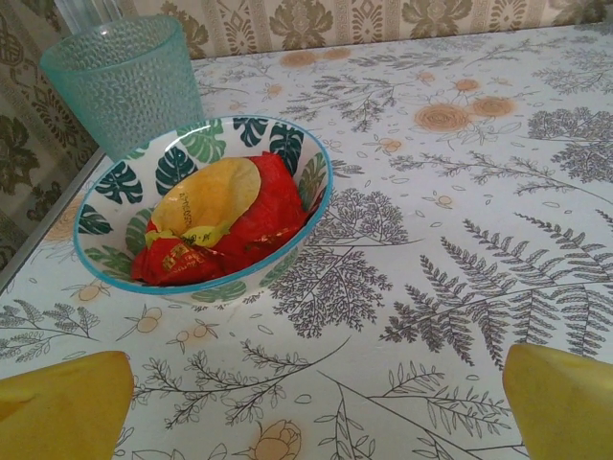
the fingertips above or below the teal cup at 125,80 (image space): below
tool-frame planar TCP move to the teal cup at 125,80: 3.9in to the left, then 2.3in up
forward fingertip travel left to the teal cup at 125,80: 5.4in
